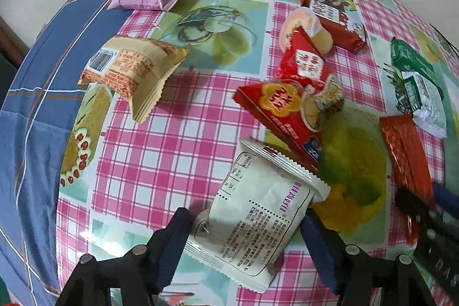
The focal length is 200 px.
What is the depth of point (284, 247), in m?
0.10
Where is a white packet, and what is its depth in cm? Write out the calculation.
Location: (260, 205)
Opposite edges: (216, 194), (291, 237)
Size in the image = √((291 − 216)² + (237 − 194)²) = 86 px
Physical size ≈ 4.9 cm
Distance = focal length × physical size / size in the image = 200 × 4.9 / 86 = 11.4 cm
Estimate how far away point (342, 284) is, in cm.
5.8
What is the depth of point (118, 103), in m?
0.14
